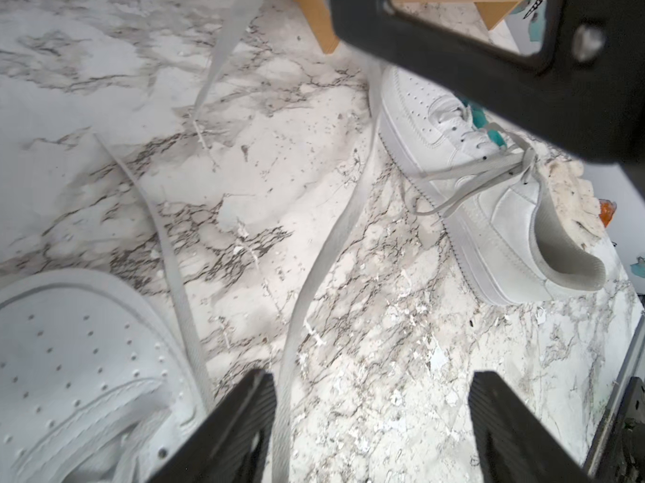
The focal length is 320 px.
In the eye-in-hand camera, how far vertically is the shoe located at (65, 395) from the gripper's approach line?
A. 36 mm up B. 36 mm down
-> B. 36 mm down
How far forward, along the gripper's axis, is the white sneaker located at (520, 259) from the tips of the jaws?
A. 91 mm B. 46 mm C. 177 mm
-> C. 177 mm
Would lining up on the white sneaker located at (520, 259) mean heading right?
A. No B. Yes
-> B. Yes
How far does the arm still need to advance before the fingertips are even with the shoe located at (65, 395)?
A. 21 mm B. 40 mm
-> A. 21 mm
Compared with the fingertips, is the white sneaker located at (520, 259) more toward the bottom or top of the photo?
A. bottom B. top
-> B. top
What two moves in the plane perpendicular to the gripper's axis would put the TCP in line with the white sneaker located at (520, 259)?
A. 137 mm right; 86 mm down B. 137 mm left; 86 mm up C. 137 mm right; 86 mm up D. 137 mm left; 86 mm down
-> A. 137 mm right; 86 mm down
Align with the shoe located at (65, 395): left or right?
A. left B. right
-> A. left
